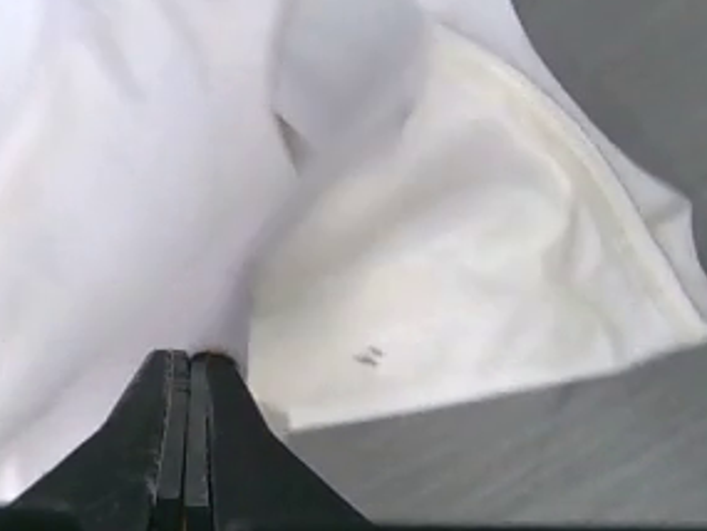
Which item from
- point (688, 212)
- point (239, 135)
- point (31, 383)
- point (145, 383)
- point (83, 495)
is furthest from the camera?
point (31, 383)

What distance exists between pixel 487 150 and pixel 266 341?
0.111m

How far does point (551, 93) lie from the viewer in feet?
1.139

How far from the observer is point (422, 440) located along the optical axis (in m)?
0.374

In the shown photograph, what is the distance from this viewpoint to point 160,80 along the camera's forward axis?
1.268 feet

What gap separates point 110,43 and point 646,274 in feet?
0.733

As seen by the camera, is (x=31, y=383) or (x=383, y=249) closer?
(x=383, y=249)

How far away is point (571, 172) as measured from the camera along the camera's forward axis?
0.342 m

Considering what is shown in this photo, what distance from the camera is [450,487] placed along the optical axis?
0.373m

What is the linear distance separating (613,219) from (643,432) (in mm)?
75

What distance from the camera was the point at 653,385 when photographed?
0.351m

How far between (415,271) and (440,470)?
0.076 metres

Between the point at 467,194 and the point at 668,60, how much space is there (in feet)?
0.256

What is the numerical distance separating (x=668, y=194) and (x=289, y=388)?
15.3 cm

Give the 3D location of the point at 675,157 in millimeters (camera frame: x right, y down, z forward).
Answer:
(105, -36, 340)

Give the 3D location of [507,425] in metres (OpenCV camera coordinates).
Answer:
(0.055, 0.058, 0.365)

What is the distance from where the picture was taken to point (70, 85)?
1.305ft

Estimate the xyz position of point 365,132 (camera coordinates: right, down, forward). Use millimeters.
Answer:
(4, -49, 361)

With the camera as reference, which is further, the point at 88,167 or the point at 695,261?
the point at 88,167

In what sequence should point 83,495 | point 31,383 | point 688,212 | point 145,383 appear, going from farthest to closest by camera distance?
point 31,383
point 688,212
point 145,383
point 83,495

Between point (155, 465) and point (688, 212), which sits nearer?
point (155, 465)

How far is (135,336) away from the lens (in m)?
0.402

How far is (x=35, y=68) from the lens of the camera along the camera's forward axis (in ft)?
1.316
